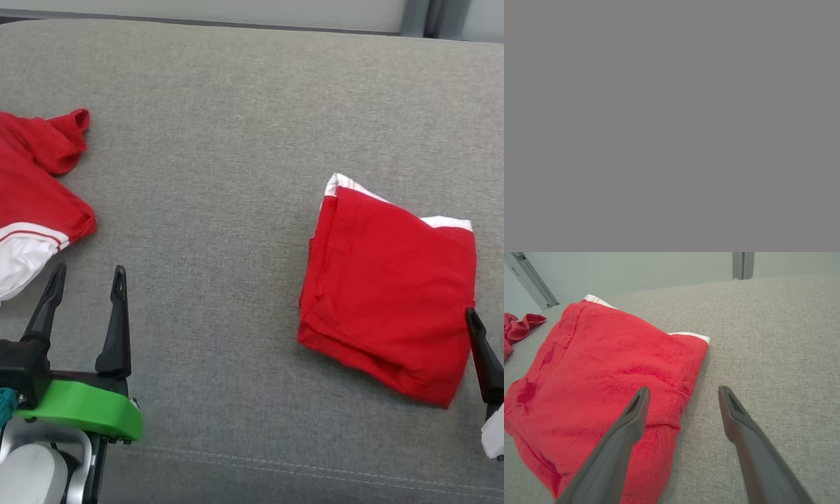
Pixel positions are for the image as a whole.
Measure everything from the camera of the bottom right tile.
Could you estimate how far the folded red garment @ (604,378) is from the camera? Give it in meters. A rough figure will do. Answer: ~0.15 m
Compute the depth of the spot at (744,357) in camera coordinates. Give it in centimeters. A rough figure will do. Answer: ~19 cm
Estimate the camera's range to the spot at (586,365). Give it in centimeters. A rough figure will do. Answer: ~15 cm
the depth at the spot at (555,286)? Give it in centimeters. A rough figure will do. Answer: ~92 cm
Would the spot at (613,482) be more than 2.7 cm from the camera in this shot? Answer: Yes
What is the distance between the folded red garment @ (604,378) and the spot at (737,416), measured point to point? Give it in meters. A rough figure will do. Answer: ~0.11 m
